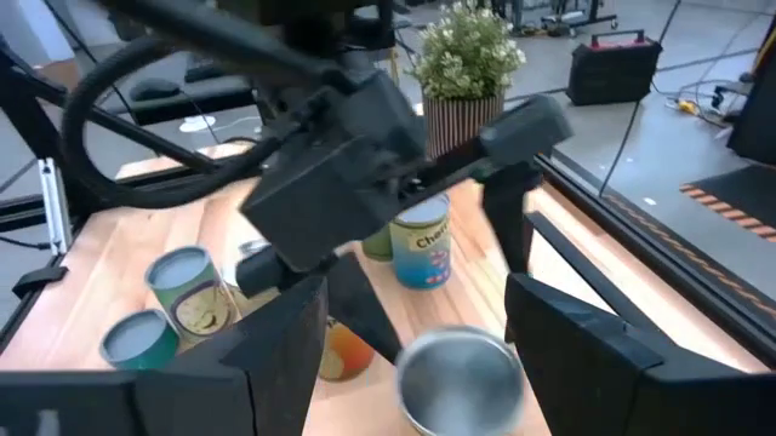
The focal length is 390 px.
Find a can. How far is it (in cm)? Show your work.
Pixel: (421, 223)
Edges: (392, 243), (449, 241)
Apparent size = √((449 − 392)² + (243 − 241)²) = 57 px
Actual size ≈ 6.1 cm
Depth = focal length × actual size ÷ apparent size = 390 × 6.1 ÷ 57 = 41.7 cm
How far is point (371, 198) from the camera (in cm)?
14.5
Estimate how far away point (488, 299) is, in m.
0.43
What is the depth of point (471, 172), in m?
0.20
